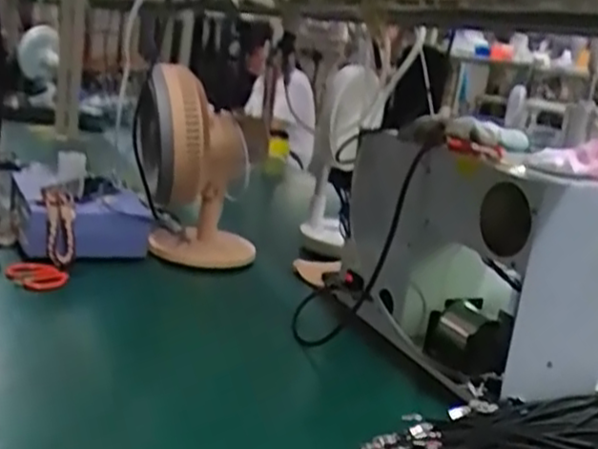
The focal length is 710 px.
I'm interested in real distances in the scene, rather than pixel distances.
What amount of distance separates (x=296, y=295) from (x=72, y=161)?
0.499 metres

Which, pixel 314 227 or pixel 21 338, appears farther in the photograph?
pixel 314 227

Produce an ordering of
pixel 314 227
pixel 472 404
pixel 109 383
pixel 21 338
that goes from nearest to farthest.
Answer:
pixel 472 404 → pixel 21 338 → pixel 109 383 → pixel 314 227

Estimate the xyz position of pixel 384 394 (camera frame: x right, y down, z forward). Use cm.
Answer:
(13.8, 27.3, 114.8)

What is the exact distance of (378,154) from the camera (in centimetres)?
100.6

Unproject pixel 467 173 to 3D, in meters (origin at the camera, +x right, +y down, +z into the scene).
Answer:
(0.196, -0.059, 0.828)

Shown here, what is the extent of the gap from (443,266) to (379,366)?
26.1 cm

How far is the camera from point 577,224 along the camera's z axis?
76.6cm

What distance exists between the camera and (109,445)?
1141 millimetres

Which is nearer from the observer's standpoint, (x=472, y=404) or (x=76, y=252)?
(x=472, y=404)

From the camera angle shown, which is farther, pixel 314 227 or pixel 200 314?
pixel 314 227

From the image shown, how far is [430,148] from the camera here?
36.36 inches

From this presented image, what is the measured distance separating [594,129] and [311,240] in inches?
23.76

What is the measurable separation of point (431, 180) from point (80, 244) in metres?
0.528

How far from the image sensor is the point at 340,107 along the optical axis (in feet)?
4.057

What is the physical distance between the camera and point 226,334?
1.160m

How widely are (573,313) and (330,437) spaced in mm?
540

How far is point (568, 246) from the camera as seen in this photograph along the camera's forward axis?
775 millimetres

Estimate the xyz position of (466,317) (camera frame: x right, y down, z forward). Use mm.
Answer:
(211, 117, 896)

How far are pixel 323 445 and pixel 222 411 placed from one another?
0.610 feet

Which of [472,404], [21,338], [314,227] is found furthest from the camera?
[314,227]

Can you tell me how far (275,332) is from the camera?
1174 millimetres

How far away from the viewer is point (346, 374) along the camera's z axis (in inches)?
45.68
